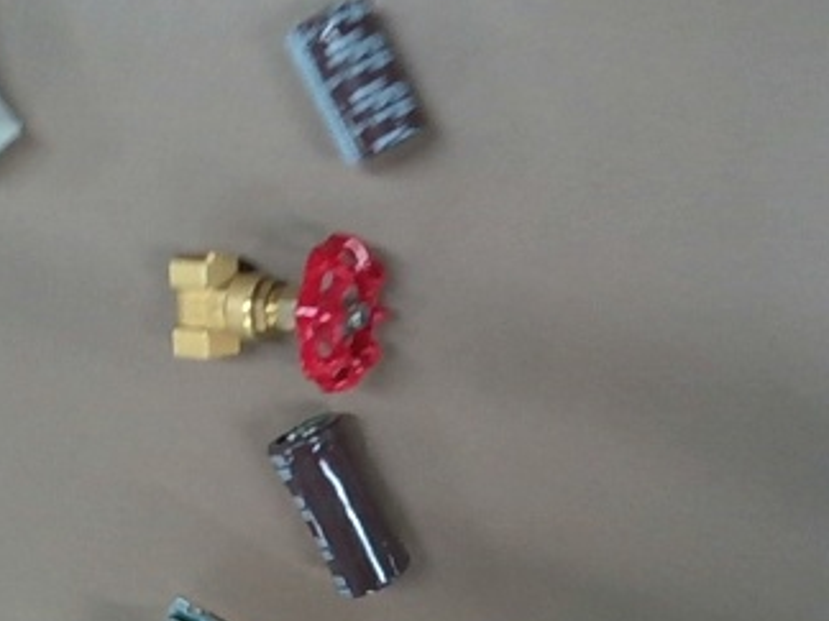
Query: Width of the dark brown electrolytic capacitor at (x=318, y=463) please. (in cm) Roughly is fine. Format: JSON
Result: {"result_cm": 3}
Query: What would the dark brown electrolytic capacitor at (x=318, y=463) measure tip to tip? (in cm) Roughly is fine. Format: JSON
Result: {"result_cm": 7}
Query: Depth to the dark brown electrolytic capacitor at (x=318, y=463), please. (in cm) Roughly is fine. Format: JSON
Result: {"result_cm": 35}
